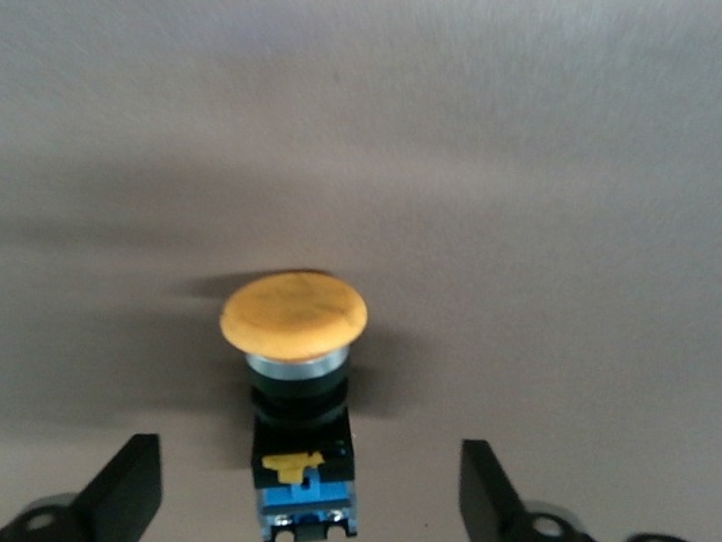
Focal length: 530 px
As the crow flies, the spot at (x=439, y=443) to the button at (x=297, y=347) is 8.7 cm.
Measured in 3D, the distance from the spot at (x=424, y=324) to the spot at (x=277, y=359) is 5.5 cm.
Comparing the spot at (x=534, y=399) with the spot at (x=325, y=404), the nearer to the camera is the spot at (x=325, y=404).
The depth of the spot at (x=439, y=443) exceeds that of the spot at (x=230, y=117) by 5.7 cm.
